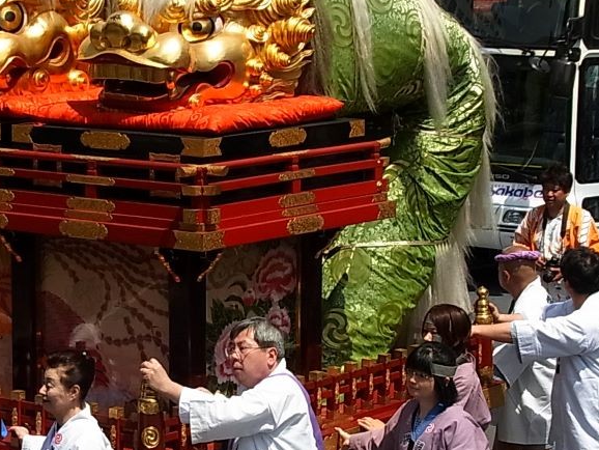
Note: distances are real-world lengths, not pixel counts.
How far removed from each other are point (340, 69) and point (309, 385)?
1.41m

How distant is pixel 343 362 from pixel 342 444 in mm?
907

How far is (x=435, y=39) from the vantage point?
7.45 meters

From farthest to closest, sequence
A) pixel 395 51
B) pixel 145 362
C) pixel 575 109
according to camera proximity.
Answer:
pixel 575 109 → pixel 395 51 → pixel 145 362

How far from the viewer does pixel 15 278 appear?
254 inches

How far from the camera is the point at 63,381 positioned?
5.49m

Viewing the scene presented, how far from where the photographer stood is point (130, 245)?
6119 millimetres

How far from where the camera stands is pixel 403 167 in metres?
7.73

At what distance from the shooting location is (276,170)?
20.1ft

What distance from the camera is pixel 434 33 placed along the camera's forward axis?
7440 mm

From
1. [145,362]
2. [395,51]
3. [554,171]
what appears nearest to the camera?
[145,362]

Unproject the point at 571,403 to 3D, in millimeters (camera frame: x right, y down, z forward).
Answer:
(1199, 789, 7153)

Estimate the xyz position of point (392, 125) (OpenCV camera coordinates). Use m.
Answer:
(0.45, -0.48, 7.77)

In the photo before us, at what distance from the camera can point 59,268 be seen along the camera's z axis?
6.41 meters

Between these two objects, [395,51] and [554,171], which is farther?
[554,171]

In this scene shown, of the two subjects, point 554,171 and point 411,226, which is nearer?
point 411,226

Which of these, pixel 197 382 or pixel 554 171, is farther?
pixel 554 171

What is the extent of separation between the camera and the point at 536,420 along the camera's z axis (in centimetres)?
766

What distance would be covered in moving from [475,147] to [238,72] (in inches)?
75.7

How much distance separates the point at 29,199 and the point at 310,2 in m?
1.45

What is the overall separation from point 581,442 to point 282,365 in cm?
199

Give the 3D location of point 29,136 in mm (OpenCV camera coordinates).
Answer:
(-1036, -340, 6150)

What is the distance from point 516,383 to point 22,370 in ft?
8.12
